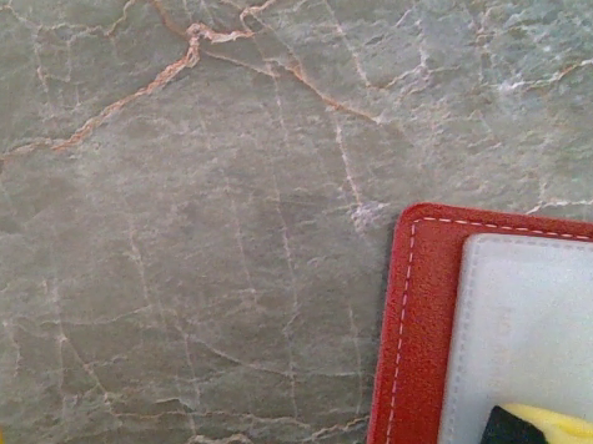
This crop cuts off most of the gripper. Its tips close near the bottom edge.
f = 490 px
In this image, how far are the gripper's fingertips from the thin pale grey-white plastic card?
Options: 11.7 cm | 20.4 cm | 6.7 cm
6.7 cm
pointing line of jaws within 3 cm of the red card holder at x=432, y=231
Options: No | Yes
No
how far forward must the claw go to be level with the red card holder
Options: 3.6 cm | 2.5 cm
2.5 cm
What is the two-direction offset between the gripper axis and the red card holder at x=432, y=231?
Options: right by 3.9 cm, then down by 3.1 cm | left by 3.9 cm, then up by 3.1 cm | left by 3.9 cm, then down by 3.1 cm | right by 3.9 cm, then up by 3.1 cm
right by 3.9 cm, then up by 3.1 cm
